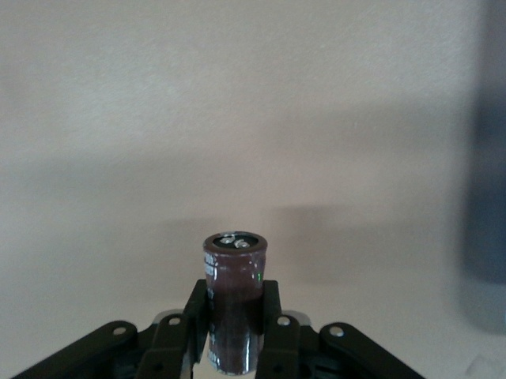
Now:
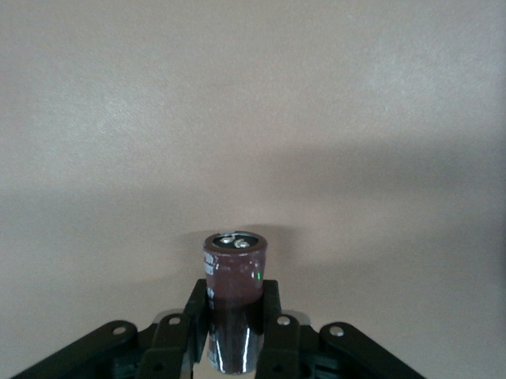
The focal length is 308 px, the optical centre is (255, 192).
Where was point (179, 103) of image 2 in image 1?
[181, 122]
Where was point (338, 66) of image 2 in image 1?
[313, 88]
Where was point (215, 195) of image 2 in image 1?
[214, 195]
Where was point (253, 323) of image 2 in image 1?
moved
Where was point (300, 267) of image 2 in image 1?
[284, 252]
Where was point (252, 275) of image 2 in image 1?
moved
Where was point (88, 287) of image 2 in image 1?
[119, 266]
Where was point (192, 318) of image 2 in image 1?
on the gripper
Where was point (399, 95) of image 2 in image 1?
[366, 111]
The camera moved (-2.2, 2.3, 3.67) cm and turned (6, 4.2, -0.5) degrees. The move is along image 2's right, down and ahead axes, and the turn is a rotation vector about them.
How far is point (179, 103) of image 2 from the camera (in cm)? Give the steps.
Same point in image 1: (181, 122)
Lens distortion: small
Corrected for the turn = (181, 122) rotated by (-6, -4.2, 0.5) degrees = (159, 153)
Parallax in y = 153 - 103 = 50 px
Pixels from centre = 153 - 192 = -39 px
Depth = (focal length × move down - pixels from centre × move ahead) / parallax = (308 × 2.3 - (-39) × 3.67) / 50 = (708.4 - (-143.13)) / 50 = 851.53 / 50 = 17.0 cm
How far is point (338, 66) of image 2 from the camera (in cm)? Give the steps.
Same point in image 1: (313, 88)
Lens distortion: small
Corrected for the turn = (313, 88) rotated by (-6, -4.2, 0.5) degrees = (289, 124)
Parallax in y = 124 - 66 = 58 px
Pixels from centre = 124 - 192 = -68 px
Depth = (focal length × move down - pixels from centre × move ahead) / parallax = (308 × 2.3 - (-68) × 3.67) / 58 = (708.4 - (-249.56)) / 58 = 957.96 / 58 = 16.5 cm
